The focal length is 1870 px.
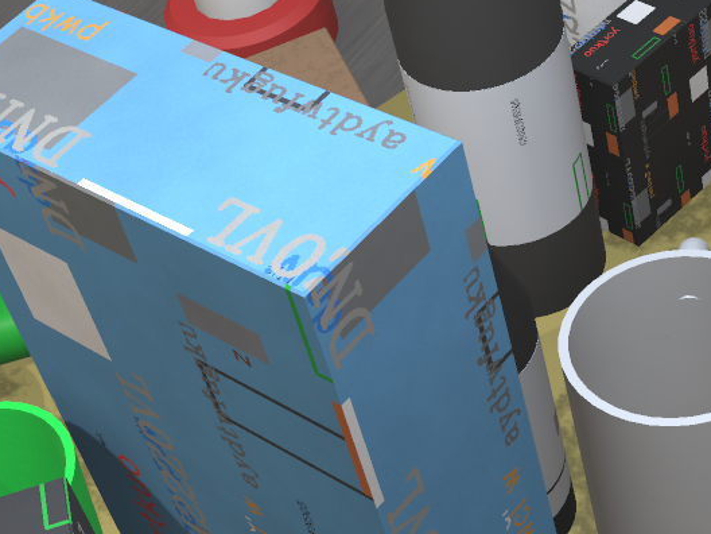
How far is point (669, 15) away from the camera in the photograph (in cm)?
70.0

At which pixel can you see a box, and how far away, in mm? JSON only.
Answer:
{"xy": [251, 317], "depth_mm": 458}

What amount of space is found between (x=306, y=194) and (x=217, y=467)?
121 millimetres

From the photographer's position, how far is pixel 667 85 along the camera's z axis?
704 millimetres

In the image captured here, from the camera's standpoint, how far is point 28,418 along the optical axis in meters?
0.604

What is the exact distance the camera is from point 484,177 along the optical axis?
673 millimetres

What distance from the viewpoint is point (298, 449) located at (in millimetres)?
494

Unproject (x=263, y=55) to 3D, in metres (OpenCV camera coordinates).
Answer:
(-0.040, -0.092, 0.814)

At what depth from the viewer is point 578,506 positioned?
0.654 m

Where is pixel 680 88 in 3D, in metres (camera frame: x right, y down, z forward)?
(0.123, -0.067, 0.711)

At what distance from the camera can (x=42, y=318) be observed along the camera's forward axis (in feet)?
1.842

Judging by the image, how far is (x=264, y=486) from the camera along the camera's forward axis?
1.734 feet
